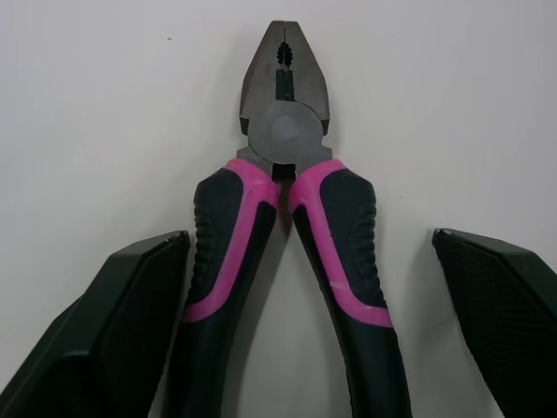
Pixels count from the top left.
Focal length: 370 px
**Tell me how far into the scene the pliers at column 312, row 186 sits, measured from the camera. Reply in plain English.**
Around 0.090 meters.

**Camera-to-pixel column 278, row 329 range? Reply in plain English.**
Estimated at 0.099 meters.

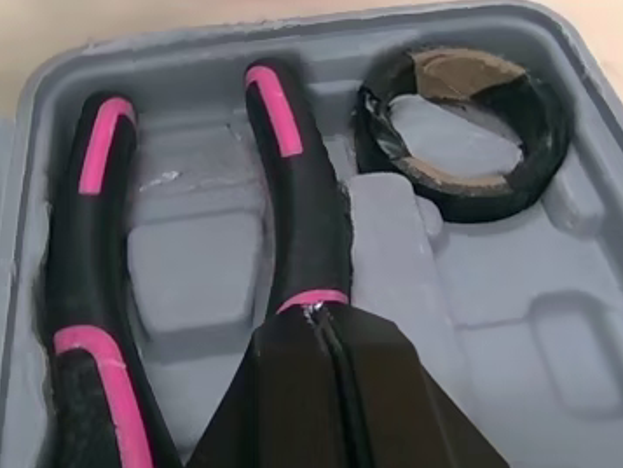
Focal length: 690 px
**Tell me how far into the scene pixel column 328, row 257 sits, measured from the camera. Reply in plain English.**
Around 0.122 meters.

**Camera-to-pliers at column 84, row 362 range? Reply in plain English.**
Estimated at 0.111 meters.

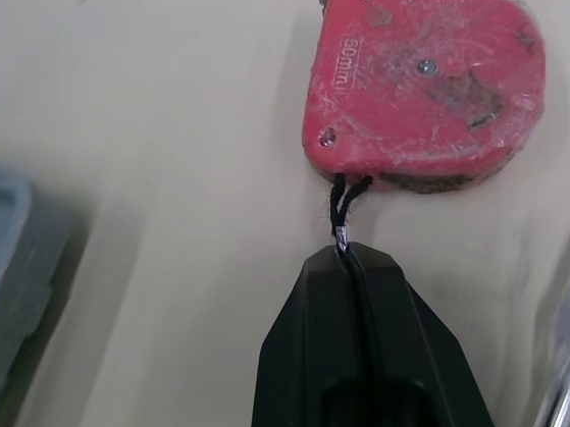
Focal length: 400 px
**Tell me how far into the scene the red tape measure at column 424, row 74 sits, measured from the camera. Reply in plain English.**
Around 0.095 meters.

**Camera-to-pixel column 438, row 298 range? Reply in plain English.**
Estimated at 0.095 meters.

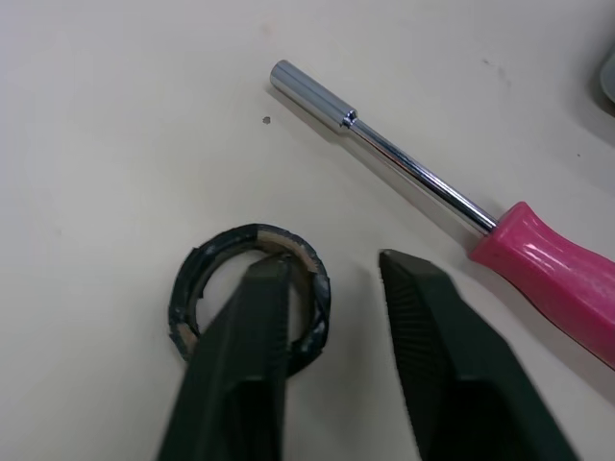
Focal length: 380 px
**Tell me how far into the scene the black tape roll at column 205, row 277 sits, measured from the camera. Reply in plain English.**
Around 0.109 meters.

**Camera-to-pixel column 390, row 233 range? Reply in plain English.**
Estimated at 0.121 meters.

